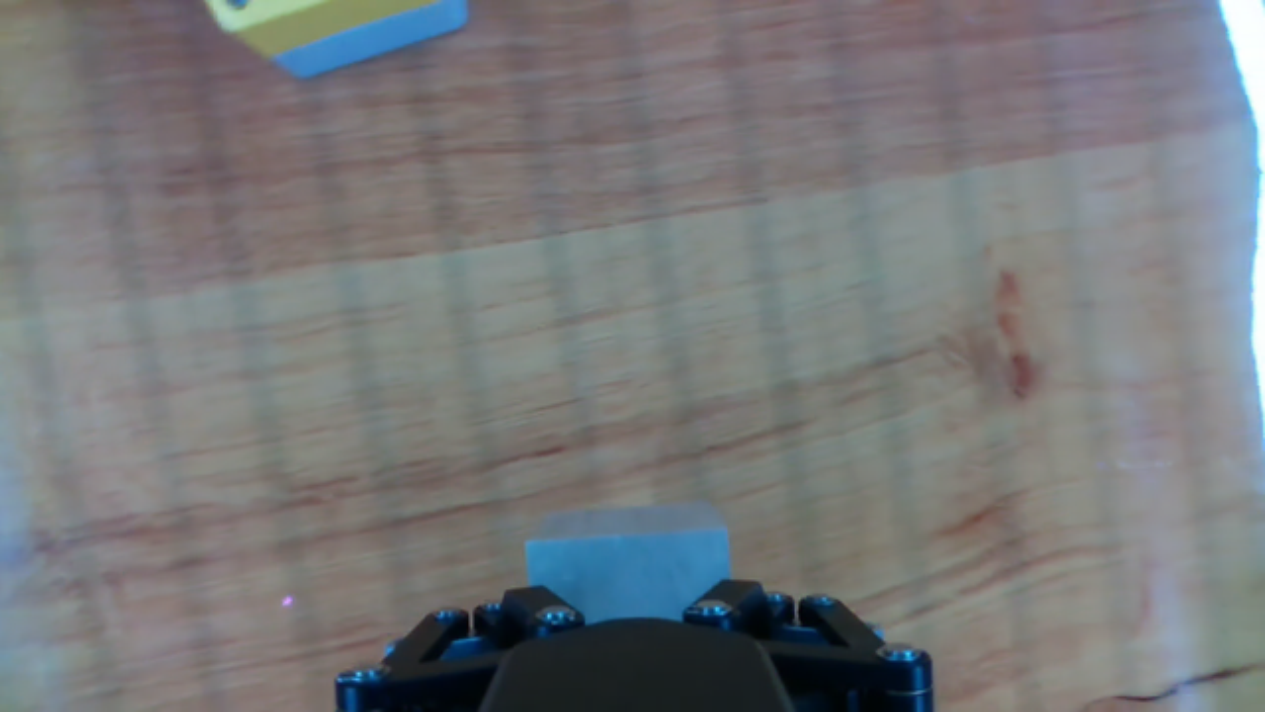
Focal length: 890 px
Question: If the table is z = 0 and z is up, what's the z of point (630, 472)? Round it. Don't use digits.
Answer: Zero inches.

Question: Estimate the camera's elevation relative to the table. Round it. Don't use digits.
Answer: Fourteen inches.

